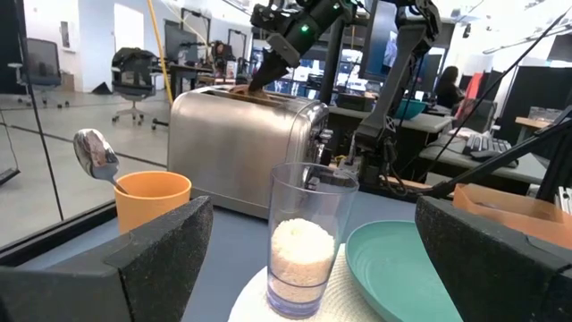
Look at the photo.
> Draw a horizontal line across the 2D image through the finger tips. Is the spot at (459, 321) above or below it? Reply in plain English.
The spot at (459, 321) appears below the finger tips in the 2D image.
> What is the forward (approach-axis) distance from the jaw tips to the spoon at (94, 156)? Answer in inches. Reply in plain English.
Measured along the approach axis, the fingertips are short of the spoon at (94, 156) by 6.7 in.
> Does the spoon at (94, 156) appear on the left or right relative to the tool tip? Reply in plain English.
In this image, the spoon at (94, 156) sits on the gripper's left.
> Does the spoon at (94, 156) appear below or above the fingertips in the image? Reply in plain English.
The spoon at (94, 156) appears above the fingertips in the image.
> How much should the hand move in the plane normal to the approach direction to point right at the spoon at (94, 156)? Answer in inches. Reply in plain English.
The in-plane displacement from the gripper axis to the spoon at (94, 156) amounts to 8.0 in left and 1.4 in down.
